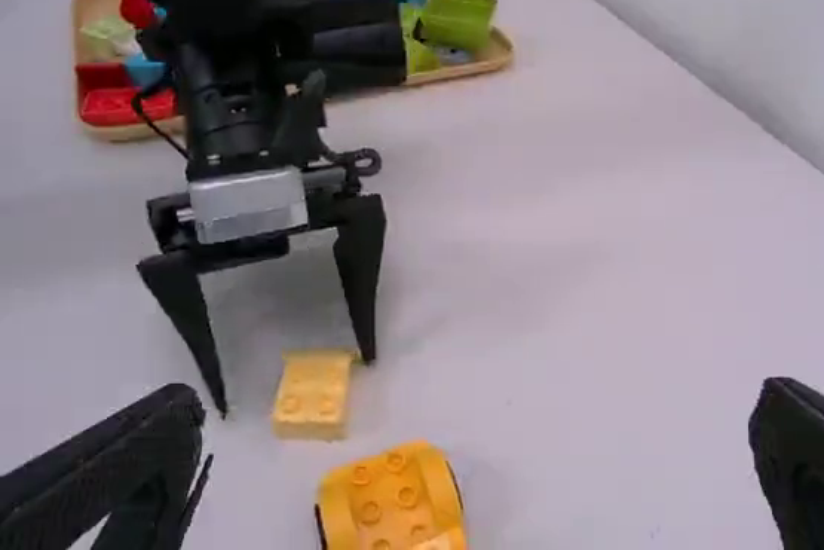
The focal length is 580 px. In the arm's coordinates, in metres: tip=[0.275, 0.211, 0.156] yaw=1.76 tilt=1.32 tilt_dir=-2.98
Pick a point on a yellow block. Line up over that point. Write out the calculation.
Yellow block: at (315, 385)
Where the gripper would land: below the picture
Offset right in the picture ≈ -0.066 m
Offset up in the picture ≈ 0.110 m
Picture right, in the arm's axes = (cos(yaw), sin(yaw)) = (cos(1.76), sin(1.76)) = (-0.188, 0.982)
Picture up, in the arm's axes = (-sin(yaw), cos(yaw)) = (-0.982, -0.188)
Move = offset right * picture right + offset up * picture up = -0.066 * (-0.188, 0.982) + 0.110 * (-0.982, -0.188) = (-0.096, -0.085) m
New position = tip + move = (0.275, 0.211) + (-0.096, -0.085) = (0.179, 0.126) m
Distance to move = sqrt((-0.096)^2 + (-0.085)^2) = 0.128 m
Lined up before moving (within 0.02 m)? 0.128 >= 0.02, so no
